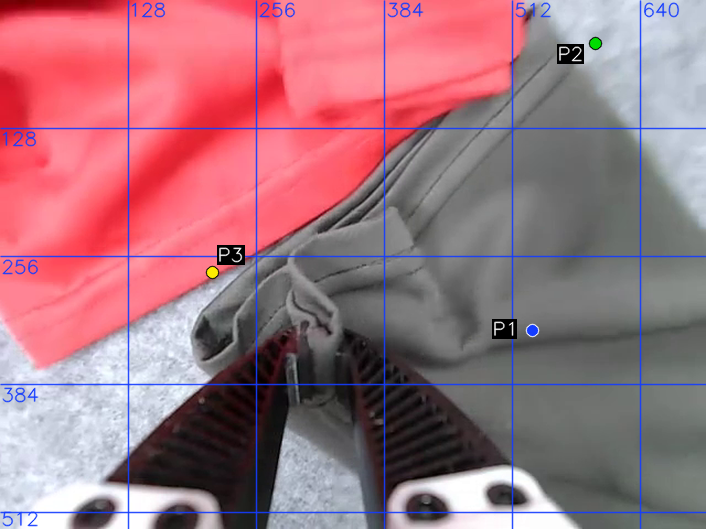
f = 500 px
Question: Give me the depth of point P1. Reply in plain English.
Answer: Somewhere near 5.9 inches.

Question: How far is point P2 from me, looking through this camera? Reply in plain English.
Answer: That's 5.9 inches.

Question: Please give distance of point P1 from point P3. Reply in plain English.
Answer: Just about 3.8 inches.

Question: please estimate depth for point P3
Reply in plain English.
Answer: Roughly 5.9 inches.

